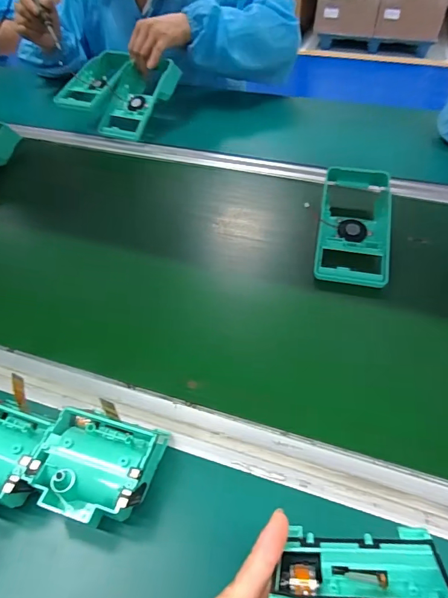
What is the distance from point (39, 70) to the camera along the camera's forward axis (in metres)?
0.922

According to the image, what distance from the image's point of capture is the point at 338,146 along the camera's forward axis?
840 millimetres

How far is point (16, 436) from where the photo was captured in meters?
0.284

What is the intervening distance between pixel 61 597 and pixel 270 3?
94.1 cm

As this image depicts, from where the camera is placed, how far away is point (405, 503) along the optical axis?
0.289 metres

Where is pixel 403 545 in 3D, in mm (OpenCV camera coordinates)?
(82, 113, 184)

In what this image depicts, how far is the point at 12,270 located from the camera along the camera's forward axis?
0.783 m

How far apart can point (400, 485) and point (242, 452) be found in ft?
0.394

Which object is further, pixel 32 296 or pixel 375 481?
pixel 32 296

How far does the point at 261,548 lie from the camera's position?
0.180 meters

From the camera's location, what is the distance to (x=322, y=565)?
0.181 meters

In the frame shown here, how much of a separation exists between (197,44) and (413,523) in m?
0.790

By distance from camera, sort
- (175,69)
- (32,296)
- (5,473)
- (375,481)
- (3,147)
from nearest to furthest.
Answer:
(5,473)
(375,481)
(3,147)
(175,69)
(32,296)

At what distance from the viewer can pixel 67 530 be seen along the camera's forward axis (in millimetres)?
280

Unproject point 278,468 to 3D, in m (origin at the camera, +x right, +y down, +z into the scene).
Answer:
(0.041, 0.129, 0.305)

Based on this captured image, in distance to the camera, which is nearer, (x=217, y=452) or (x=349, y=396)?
(x=217, y=452)

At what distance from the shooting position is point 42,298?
33.15 inches

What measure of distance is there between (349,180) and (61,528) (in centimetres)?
51.6

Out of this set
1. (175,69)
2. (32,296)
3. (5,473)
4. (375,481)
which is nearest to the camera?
(5,473)

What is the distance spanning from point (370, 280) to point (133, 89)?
573mm

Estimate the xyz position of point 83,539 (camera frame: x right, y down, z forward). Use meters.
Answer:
(-0.097, 0.166, 0.277)

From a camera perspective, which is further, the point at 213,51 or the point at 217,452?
the point at 213,51

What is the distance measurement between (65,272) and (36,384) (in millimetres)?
557
